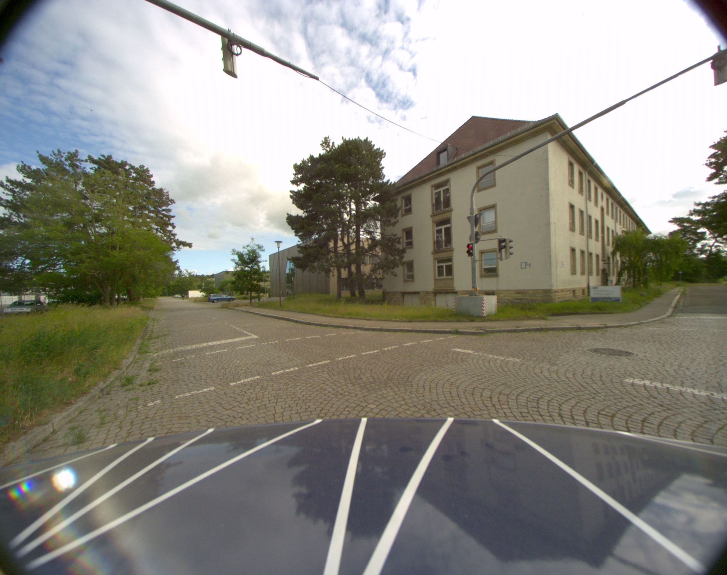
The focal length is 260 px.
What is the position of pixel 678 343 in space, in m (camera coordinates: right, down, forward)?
(8.16, 1.38, 6.64)

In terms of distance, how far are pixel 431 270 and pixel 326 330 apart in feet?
52.5

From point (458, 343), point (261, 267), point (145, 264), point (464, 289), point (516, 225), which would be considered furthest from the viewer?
point (261, 267)

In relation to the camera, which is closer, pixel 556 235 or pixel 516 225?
pixel 556 235

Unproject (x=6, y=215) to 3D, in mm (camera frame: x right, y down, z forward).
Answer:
(-37501, -7790, 26731)

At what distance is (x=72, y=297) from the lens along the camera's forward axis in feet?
81.8

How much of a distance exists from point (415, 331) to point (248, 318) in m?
11.8

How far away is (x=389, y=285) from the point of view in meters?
29.2

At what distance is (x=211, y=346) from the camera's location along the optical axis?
8105 mm

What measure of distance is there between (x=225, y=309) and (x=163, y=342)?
17.9m

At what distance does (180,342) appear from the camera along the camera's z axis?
9.11 metres

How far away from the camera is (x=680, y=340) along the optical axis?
6.98 m

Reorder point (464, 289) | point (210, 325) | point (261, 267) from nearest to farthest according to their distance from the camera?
1. point (210, 325)
2. point (464, 289)
3. point (261, 267)

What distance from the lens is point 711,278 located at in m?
59.9

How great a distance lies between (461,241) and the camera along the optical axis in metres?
22.0

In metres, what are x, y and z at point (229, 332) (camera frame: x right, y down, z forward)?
(-5.59, 1.75, 10.58)

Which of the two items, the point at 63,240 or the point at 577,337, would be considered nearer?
the point at 577,337

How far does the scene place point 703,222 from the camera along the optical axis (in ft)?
57.9

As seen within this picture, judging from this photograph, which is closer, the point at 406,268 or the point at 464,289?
the point at 464,289

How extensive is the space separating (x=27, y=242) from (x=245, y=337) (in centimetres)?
3164

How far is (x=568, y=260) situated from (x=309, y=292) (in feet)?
102

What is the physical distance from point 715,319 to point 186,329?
73.8 feet

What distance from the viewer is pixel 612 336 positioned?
813 centimetres
